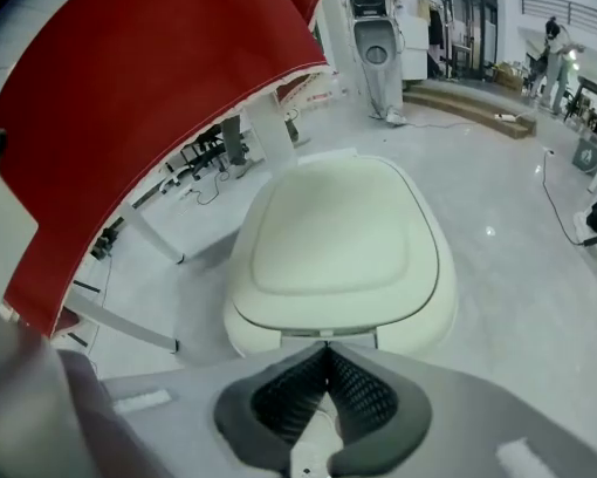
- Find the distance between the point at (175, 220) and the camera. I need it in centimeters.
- 131.7 cm
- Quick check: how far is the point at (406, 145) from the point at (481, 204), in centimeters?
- 68.3 cm
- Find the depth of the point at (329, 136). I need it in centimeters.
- 144.0 cm
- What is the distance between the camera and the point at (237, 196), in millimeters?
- 1169 mm
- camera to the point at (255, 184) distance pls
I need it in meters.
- 1.187 m
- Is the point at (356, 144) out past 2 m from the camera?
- nope
